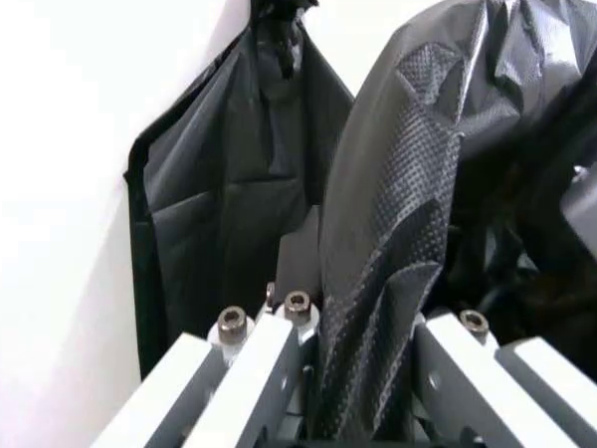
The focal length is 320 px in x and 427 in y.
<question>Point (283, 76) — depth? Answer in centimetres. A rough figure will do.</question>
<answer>Point (283, 76) sits about 32 centimetres away.</answer>
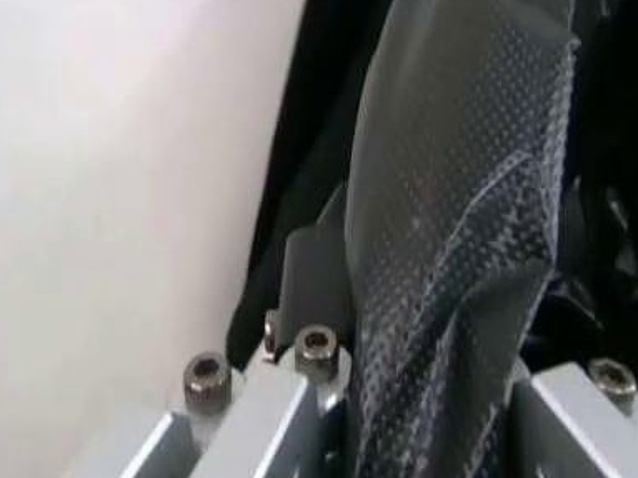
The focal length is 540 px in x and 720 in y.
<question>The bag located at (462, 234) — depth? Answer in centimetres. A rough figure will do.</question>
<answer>The bag located at (462, 234) sits about 9 centimetres away.</answer>
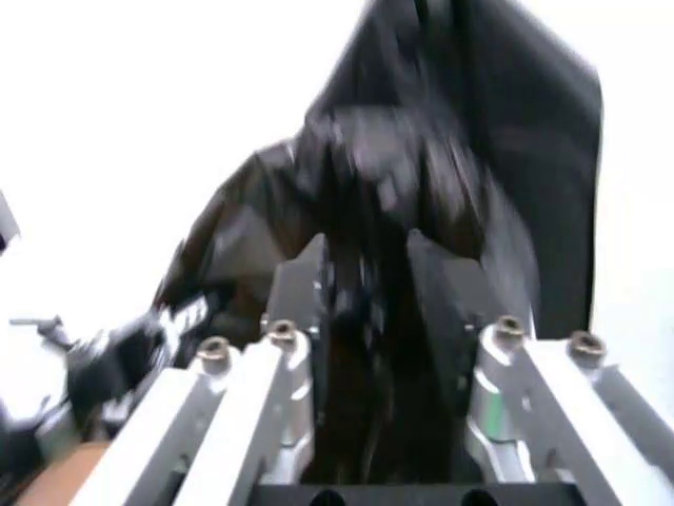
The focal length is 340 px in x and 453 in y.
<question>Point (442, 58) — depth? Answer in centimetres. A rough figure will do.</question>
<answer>Point (442, 58) sits about 30 centimetres away.</answer>
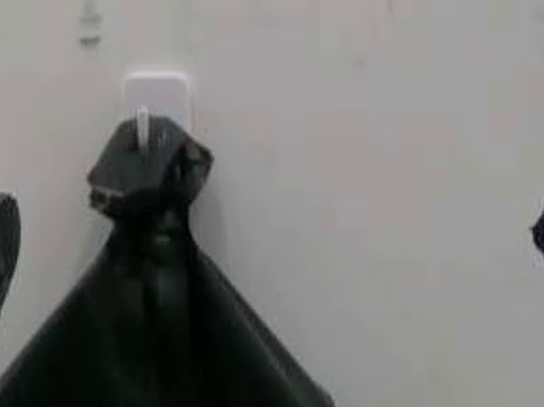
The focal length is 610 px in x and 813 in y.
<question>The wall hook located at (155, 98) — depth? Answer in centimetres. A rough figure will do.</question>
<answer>The wall hook located at (155, 98) sits about 43 centimetres away.</answer>
